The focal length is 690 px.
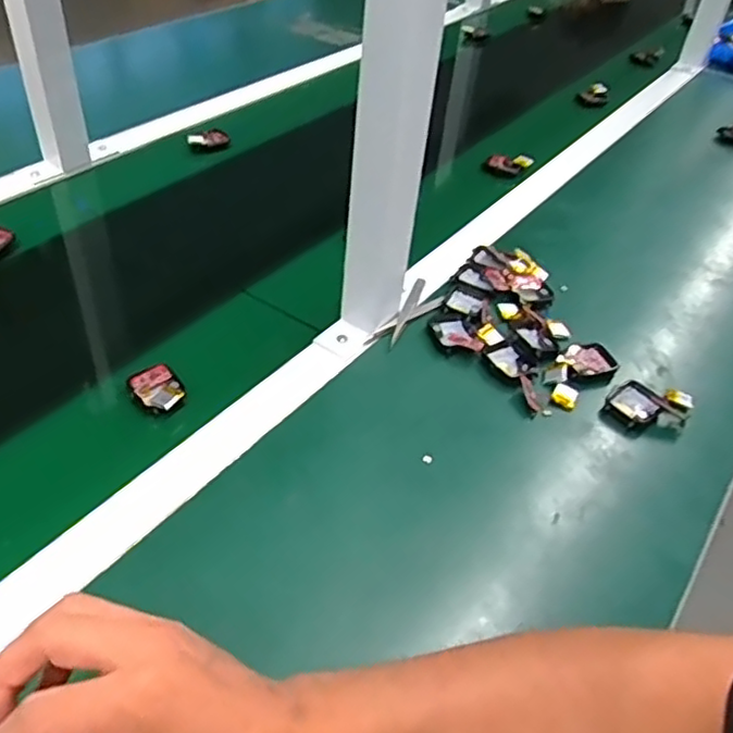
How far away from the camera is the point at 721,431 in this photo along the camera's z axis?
0.588 meters

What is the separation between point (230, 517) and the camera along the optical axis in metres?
0.454

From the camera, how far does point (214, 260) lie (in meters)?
0.836

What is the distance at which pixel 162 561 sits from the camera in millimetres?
433

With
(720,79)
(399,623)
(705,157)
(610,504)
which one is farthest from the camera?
(720,79)

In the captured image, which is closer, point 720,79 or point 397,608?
point 397,608

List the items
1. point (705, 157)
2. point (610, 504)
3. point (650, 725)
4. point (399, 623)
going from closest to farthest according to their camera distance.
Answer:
point (650, 725) < point (399, 623) < point (610, 504) < point (705, 157)

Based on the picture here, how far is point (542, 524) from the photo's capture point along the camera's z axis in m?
0.484

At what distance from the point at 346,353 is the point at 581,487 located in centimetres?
21.6

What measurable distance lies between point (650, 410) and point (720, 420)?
0.253ft

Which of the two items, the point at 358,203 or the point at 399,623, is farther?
the point at 358,203

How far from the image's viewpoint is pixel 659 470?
0.536 meters

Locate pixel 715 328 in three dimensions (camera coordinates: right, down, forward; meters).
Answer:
(0.324, -0.035, 0.651)

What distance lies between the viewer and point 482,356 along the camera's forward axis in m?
0.589

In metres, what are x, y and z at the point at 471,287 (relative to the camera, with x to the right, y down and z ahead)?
(0.099, -0.075, 0.657)

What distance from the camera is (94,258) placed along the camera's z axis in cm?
85.4

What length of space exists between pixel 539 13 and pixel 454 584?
1.174m

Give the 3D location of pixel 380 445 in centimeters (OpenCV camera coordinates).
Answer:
(1.0, 5.9, 51.5)

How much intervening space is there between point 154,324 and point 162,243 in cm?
11.8

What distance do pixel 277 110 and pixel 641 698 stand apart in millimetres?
698

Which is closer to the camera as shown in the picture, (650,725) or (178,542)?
(650,725)

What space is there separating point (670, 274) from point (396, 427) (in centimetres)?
38.7

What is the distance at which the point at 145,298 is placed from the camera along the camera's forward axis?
2.898 ft
